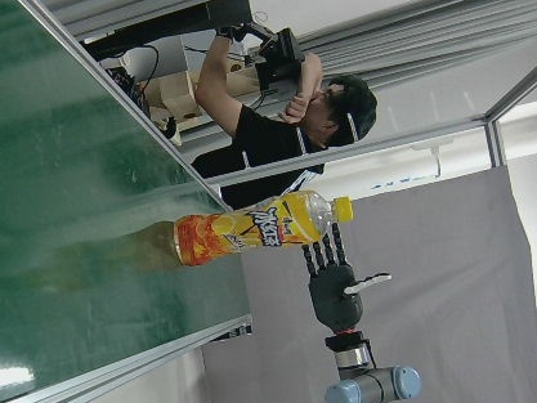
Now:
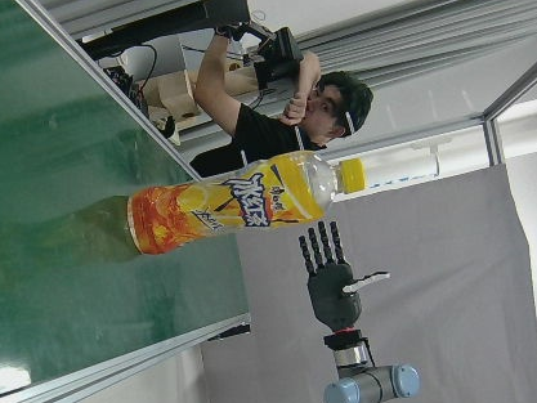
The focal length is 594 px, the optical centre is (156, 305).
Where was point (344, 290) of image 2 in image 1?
[345, 291]
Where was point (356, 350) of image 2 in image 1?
[357, 352]
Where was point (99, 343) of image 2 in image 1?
[103, 346]
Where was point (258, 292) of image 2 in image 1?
[259, 293]
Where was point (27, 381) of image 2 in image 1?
[32, 386]
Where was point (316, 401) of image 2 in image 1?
[317, 402]
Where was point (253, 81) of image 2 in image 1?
[254, 82]
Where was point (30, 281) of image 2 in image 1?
[35, 285]
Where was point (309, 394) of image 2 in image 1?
[310, 395]
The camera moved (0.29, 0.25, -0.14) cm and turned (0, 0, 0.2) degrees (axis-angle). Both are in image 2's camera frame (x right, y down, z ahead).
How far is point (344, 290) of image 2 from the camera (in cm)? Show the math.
Same point in image 1: (345, 291)
Lens distortion: small
Without the rotation = (345, 291) rotated by (0, 0, -0.2) degrees = (345, 290)
Parallax in x = 345 − 344 = 1 px, too small to triangulate
Estimated depth ≈ 136.9 cm
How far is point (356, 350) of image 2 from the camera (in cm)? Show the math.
Same point in image 1: (357, 352)
Lens distortion: small
Without the rotation = (357, 352) rotated by (0, 0, -0.2) degrees = (357, 351)
Parallax in x = 357 − 356 = 1 px, too small to triangulate
Estimated depth ≈ 135.2 cm
